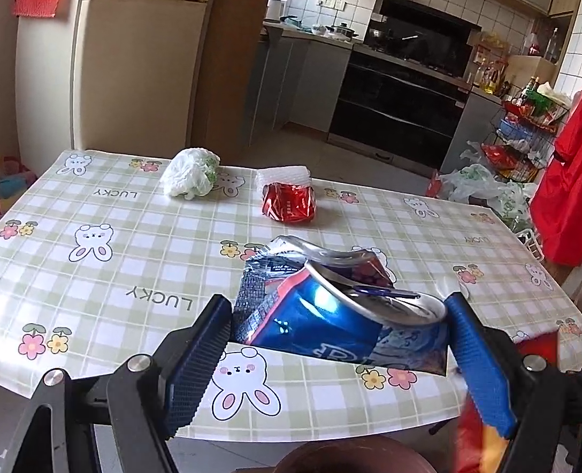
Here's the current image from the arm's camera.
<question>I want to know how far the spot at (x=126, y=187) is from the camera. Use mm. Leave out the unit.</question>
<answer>598</answer>
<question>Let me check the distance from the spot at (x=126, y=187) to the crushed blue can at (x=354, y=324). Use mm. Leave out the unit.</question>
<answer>629</answer>
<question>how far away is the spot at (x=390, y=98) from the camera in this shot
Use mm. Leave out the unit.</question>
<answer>2136</answer>
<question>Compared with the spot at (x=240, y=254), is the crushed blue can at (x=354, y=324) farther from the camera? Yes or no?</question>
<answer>No.</answer>
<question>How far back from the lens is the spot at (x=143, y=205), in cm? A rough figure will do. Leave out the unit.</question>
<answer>57</answer>
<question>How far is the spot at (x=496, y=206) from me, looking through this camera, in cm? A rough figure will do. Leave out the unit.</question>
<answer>146</answer>
